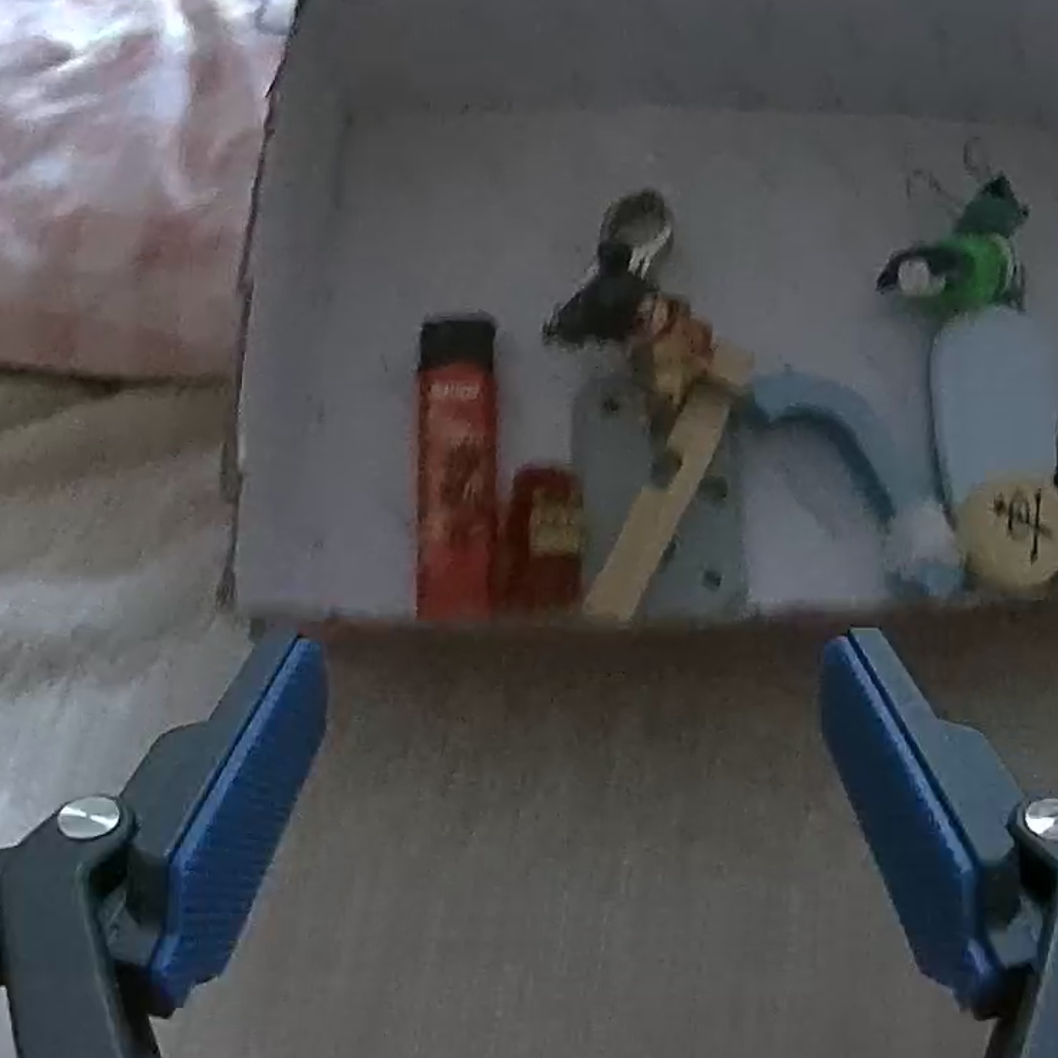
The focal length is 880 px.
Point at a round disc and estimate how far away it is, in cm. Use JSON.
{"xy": [1017, 530], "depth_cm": 19.8}
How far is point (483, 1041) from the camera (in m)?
0.148
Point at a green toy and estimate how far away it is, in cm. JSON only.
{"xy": [972, 267], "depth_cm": 22.2}
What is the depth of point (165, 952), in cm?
6.1
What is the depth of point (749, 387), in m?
0.224
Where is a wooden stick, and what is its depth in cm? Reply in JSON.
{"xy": [665, 511], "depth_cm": 20.5}
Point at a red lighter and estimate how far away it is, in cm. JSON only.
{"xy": [457, 467], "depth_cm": 21.6}
